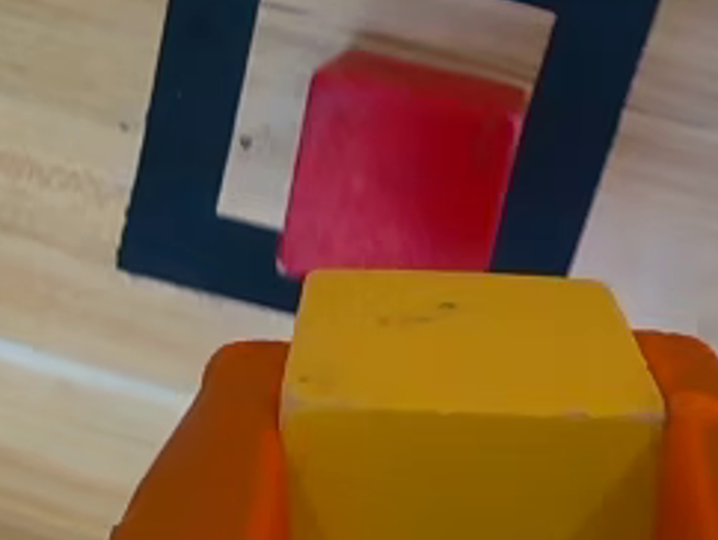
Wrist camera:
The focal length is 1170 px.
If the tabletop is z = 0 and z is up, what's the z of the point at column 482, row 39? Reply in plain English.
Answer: Its height is 0.0cm.
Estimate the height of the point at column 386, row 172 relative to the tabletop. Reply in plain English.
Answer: Its height is 4.3cm.
